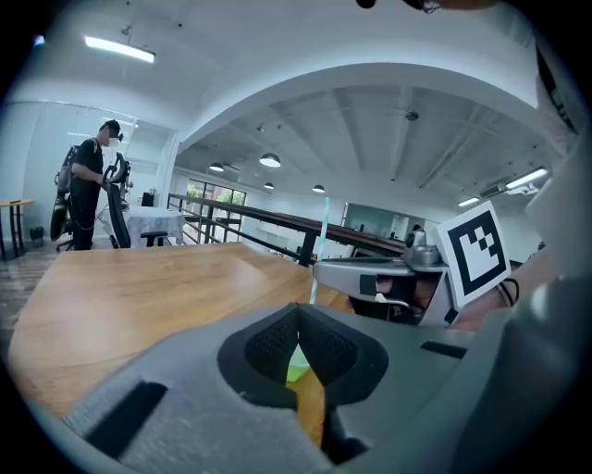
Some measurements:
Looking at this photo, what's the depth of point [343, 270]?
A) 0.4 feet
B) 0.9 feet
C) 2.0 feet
A) 0.4 feet
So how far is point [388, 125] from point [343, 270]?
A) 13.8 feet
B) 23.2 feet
A) 13.8 feet
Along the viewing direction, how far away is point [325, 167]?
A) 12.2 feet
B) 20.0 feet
B) 20.0 feet
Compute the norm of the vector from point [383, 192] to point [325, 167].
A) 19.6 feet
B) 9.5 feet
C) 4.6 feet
B) 9.5 feet
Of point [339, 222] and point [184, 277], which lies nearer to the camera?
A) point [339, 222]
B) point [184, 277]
B) point [184, 277]
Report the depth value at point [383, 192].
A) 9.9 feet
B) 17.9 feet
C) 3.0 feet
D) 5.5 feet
B) 17.9 feet
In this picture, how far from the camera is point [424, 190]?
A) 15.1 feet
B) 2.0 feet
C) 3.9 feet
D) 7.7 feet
A) 15.1 feet
